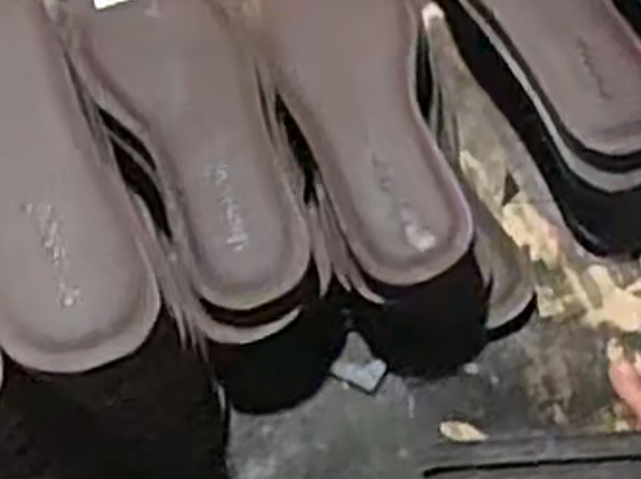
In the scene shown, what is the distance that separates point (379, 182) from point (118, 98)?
152mm

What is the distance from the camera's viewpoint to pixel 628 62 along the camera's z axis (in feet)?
2.093

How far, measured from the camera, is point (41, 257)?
0.516 metres

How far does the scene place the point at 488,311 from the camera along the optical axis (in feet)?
2.122

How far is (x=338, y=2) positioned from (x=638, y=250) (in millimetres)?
222

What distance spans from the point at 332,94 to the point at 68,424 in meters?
0.222

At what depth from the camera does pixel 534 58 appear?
64.8 centimetres

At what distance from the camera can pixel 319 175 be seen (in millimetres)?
622

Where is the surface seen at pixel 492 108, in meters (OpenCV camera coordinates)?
(0.106, -0.082, 0.724)

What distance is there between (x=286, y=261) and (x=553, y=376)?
0.163 meters

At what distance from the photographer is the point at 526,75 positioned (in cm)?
65.0

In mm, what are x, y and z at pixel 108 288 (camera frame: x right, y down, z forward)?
(-88, 21, 507)

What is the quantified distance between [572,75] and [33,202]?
29.5cm

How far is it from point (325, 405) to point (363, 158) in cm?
13.8

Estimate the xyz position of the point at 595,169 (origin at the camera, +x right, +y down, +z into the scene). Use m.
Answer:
(0.149, -0.038, 0.628)

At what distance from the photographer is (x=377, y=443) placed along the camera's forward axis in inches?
25.17

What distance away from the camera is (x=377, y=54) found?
643mm

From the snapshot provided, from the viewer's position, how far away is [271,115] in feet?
2.108
